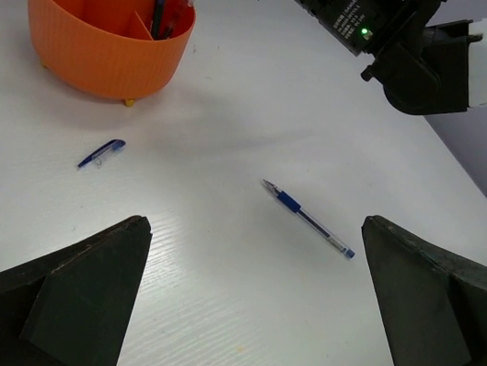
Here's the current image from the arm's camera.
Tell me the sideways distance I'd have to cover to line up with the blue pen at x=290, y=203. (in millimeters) I'd say 30 mm to the right.
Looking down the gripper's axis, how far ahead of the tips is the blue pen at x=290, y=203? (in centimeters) Estimated 16.1 cm.
